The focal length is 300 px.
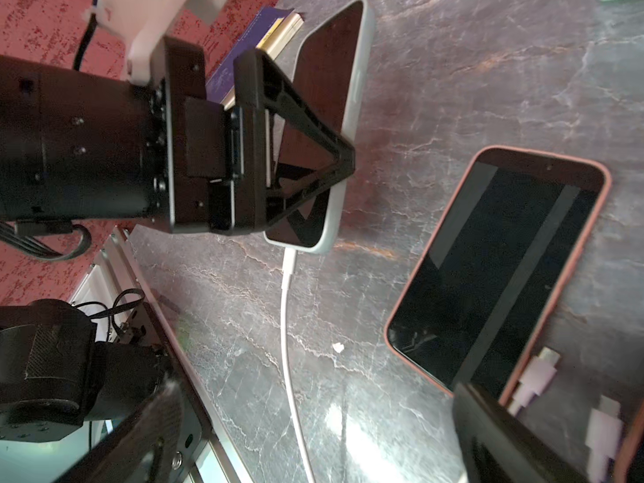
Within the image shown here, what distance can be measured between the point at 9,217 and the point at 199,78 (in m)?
0.08

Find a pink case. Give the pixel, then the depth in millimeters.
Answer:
[491,267], 185 millimeters

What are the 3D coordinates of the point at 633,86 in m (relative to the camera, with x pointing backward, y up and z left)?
(-0.187, 0.089, -0.191)

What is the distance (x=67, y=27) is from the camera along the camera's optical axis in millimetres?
381

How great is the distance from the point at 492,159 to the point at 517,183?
0.02 metres

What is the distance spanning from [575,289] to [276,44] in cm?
43.0

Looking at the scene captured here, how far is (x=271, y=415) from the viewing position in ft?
0.77

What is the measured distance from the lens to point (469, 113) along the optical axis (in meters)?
0.24

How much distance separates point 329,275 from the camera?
251 mm

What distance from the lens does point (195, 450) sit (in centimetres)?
25.2

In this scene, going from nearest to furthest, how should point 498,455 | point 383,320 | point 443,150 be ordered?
point 498,455 < point 383,320 < point 443,150

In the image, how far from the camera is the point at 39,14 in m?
0.36

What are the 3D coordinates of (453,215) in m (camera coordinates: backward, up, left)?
(-0.206, 0.017, -0.089)

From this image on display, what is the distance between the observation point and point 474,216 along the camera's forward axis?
0.653 ft

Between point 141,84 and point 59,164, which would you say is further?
point 141,84

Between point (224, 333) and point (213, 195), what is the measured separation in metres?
0.21

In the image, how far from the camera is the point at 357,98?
17.5cm

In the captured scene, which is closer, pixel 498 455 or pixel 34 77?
pixel 498 455

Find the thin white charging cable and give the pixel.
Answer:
[286, 340]
